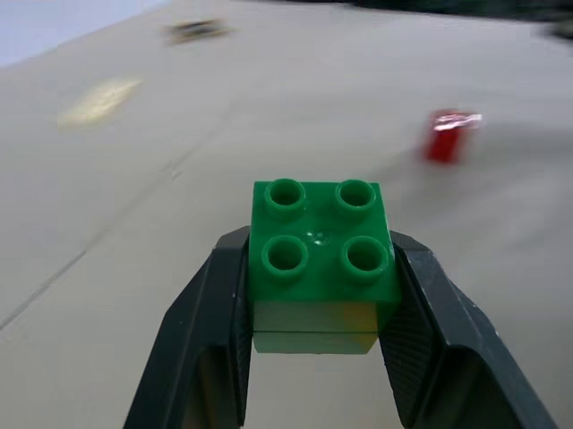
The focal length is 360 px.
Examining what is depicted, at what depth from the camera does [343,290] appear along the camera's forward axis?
0.234 feet

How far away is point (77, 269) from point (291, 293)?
0.237m

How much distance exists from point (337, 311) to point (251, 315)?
1.9 cm

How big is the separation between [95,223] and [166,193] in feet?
0.201

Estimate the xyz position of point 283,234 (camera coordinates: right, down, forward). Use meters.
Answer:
(-0.001, 0.004, 0.079)

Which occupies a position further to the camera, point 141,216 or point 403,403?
point 141,216

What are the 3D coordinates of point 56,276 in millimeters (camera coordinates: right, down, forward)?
(-164, 43, 249)

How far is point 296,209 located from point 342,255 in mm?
15

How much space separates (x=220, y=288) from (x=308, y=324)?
0.025 meters

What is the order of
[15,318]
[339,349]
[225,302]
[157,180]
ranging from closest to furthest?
[225,302]
[339,349]
[15,318]
[157,180]

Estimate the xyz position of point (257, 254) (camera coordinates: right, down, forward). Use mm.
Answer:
(-6, 8, 77)

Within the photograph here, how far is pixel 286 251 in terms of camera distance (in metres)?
0.076

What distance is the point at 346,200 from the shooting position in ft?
0.282

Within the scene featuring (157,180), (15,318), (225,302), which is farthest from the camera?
(157,180)

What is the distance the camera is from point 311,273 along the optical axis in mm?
74

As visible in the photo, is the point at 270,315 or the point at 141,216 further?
the point at 141,216

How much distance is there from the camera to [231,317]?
2.40 inches

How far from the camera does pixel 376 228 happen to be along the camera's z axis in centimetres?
7.9

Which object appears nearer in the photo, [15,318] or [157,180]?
[15,318]

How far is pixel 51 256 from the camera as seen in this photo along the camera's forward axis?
26.3 centimetres

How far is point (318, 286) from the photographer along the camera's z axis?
72mm

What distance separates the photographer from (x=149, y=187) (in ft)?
1.037
